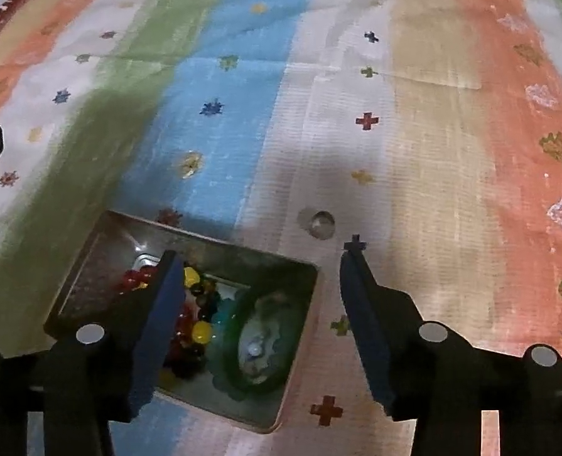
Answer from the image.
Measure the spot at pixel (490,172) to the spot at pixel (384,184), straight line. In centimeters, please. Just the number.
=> 10
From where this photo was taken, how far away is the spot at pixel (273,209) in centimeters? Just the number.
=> 29
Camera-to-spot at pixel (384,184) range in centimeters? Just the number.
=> 29
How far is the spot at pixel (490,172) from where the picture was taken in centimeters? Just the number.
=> 29
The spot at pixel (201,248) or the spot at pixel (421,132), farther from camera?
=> spot at pixel (421,132)
